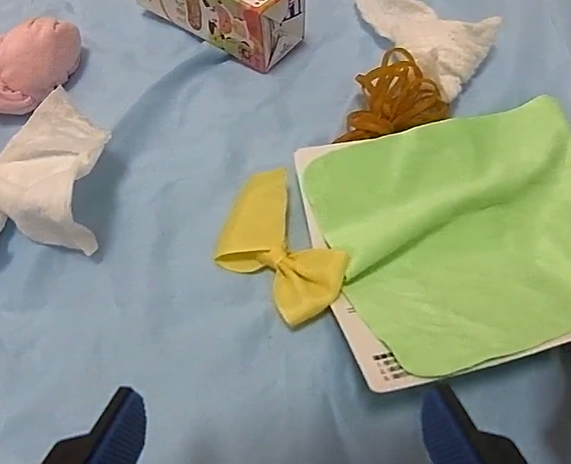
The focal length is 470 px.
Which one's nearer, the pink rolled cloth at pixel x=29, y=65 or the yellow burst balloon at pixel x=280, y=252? the yellow burst balloon
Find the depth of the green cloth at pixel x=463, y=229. ~20.5 centimeters
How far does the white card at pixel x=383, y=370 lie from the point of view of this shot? ~15.2 centimeters
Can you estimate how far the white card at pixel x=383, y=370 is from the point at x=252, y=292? ~6.8 centimeters
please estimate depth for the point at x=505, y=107 ~24.2 centimeters
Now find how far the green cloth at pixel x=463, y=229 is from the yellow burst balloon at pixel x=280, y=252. ~8.5 centimeters
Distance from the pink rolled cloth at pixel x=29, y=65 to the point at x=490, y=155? ~25.7 centimeters
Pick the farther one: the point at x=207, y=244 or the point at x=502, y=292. the point at x=207, y=244
